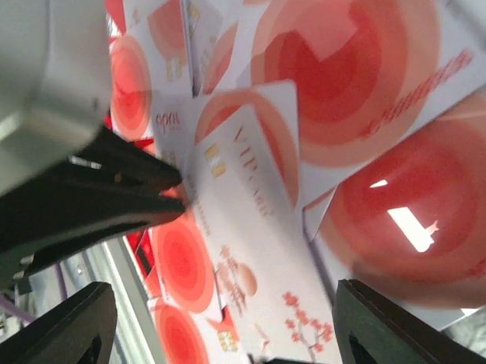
Query: How far ahead of the fingertips, along the approach axis, is the card near (x=269, y=282)? Measure in centimetres.
Result: The card near (x=269, y=282) is 2.0cm ahead.
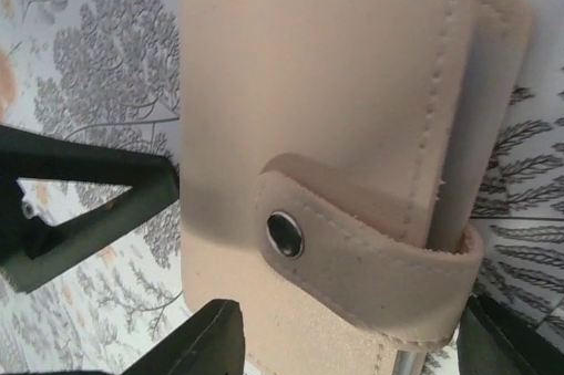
Query: How far ahead of the fingertips, along the approach axis, is the card holder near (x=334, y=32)? Measure in centimetres.
Result: The card holder is 0.6cm ahead.
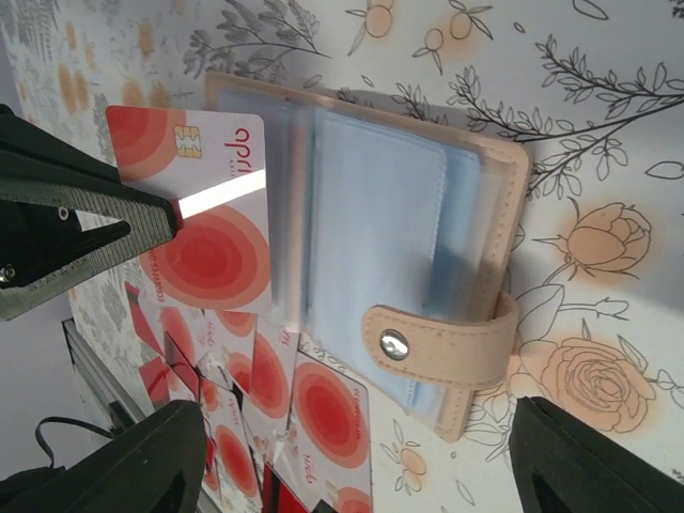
Query: How far ahead of the fingertips, along the approach axis, is the strap near (x=453, y=353)? Measure in centimetres.
Result: The strap near (x=453, y=353) is 3.0cm ahead.
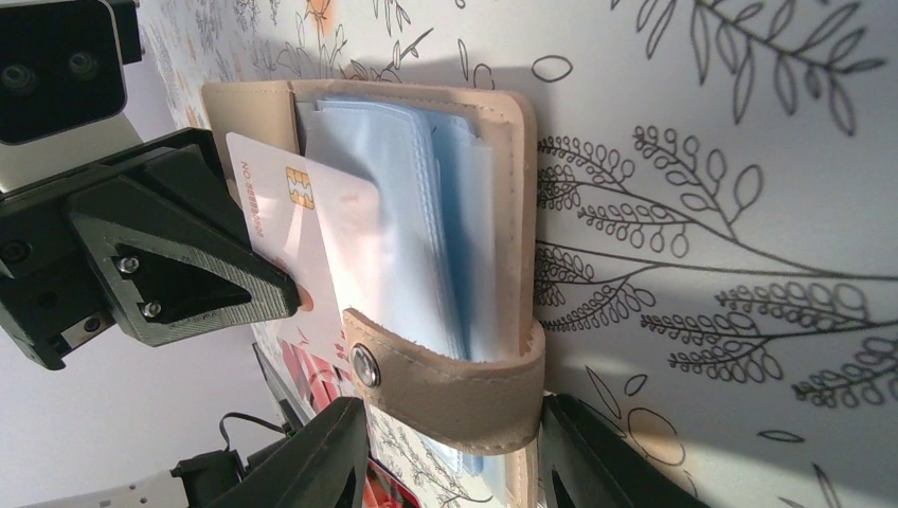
Query: How far ahead of the fingertips, along the approach axis, is the pale VIP card? Measure in centimetres.
Result: The pale VIP card is 5.3cm ahead.
